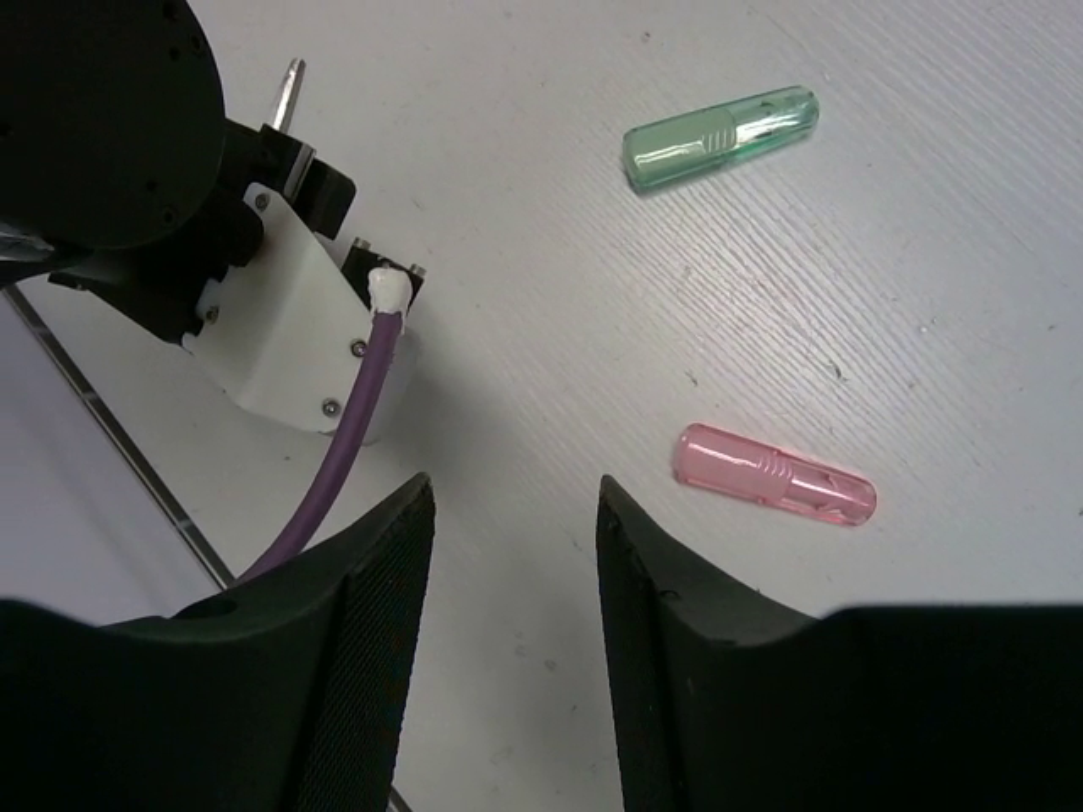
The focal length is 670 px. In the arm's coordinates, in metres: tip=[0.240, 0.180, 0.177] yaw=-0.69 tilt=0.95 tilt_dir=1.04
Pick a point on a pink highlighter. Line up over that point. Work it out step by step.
Pink highlighter: pixel (716, 460)
Going straight down, the gripper lands at: (607, 467)
Error right in the image ≈ 0.049 m
Error up in the image ≈ 0.004 m
Image right, in the arm's axes = (cos(yaw), sin(yaw)) = (cos(-0.69), sin(-0.69)) = (0.771, -0.637)
Image up, in the arm's axes = (-sin(yaw), cos(yaw)) = (0.637, 0.771)
Move = error right × image right + error up × image up = 0.049 × (0.771, -0.637) + 0.004 × (0.637, 0.771) = (0.040, -0.028) m
Goal = tip + move = (0.240, 0.180) + (0.040, -0.028) = (0.280, 0.152) m
Length of the move = √(0.040² + (-0.028)²) = 0.049 m
Lined up already (within 0.02 m)? 0.049 ≥ 0.02, so no
